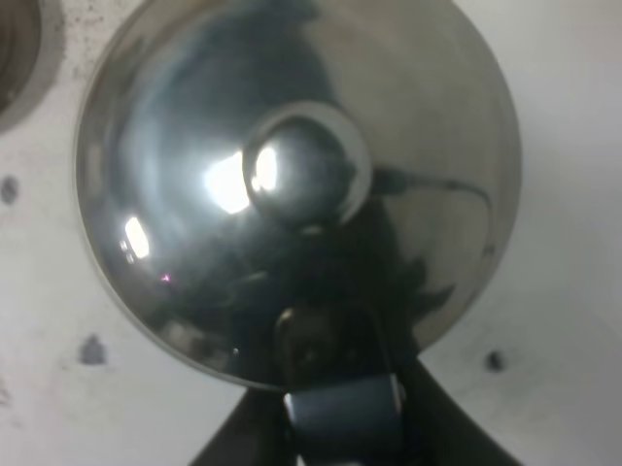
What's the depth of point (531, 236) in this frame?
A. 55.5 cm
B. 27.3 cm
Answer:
B
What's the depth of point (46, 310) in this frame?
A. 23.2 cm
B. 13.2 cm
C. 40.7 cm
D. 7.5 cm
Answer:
A
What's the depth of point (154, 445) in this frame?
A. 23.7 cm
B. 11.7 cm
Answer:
A
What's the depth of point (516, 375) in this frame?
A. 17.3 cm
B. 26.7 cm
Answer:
B
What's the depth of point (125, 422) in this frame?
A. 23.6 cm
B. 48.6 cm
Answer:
A
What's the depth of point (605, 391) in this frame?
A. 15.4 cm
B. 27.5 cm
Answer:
B
